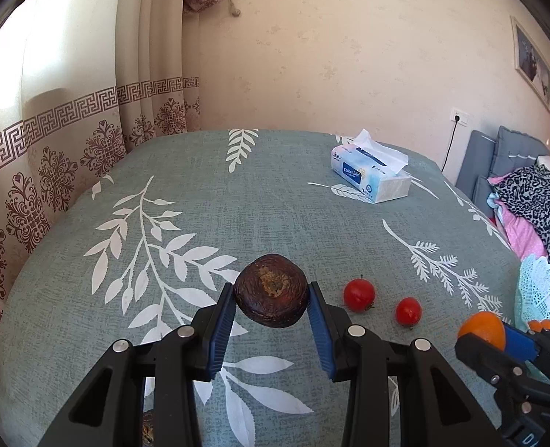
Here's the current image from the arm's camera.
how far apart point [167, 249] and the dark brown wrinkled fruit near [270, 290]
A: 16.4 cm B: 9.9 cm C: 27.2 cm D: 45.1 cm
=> A: 16.4 cm
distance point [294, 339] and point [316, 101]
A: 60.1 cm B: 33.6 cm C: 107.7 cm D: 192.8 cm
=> C: 107.7 cm
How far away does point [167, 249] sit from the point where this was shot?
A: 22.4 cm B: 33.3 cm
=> A: 22.4 cm
